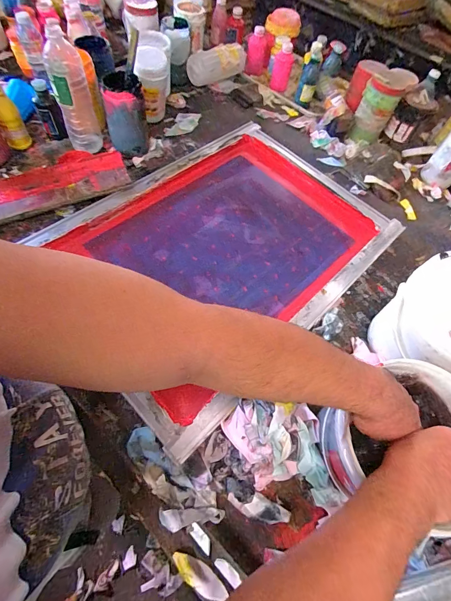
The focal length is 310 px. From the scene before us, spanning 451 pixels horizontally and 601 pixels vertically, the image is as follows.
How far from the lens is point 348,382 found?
1.065 ft

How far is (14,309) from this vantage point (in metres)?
0.19

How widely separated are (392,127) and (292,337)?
984 mm

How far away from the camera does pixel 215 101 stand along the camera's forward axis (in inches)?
41.61

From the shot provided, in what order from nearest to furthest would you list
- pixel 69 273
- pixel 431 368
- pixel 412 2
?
pixel 69 273 < pixel 431 368 < pixel 412 2

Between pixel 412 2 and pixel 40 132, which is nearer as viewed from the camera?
pixel 40 132

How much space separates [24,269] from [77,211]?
62.8 cm

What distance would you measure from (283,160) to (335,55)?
1.520 feet

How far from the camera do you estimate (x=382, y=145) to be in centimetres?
98.9

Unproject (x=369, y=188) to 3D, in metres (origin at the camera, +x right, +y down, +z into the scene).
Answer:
(0.407, -0.316, 0.883)

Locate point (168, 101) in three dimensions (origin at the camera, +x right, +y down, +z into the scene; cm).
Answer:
(-18.9, -66.1, 103.9)

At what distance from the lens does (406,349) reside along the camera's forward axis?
521 millimetres

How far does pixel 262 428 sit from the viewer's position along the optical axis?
47.9 cm

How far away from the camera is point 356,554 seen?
282mm

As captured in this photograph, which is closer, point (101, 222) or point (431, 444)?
point (431, 444)

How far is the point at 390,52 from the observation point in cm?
148.2

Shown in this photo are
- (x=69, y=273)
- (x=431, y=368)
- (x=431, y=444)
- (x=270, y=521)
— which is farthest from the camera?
(x=270, y=521)

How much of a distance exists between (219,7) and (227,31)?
0.07 m

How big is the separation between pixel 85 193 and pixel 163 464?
611 millimetres

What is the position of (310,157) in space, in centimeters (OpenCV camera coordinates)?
(25.7, -43.2, 94.2)

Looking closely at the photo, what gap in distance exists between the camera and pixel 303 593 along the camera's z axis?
257 mm

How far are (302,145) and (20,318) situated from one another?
97.5cm

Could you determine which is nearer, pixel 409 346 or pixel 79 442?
pixel 79 442
